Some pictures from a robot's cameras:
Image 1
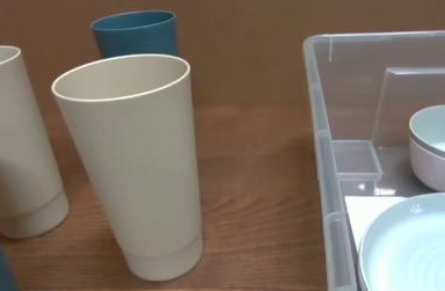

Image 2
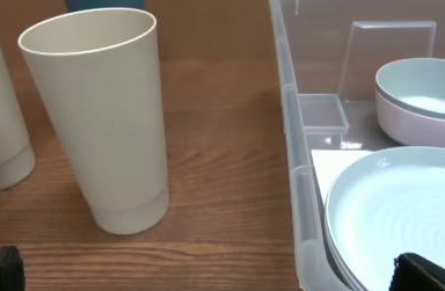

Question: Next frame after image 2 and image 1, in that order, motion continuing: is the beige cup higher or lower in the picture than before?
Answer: Lower

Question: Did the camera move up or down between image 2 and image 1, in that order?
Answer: Up

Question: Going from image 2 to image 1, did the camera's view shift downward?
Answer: No

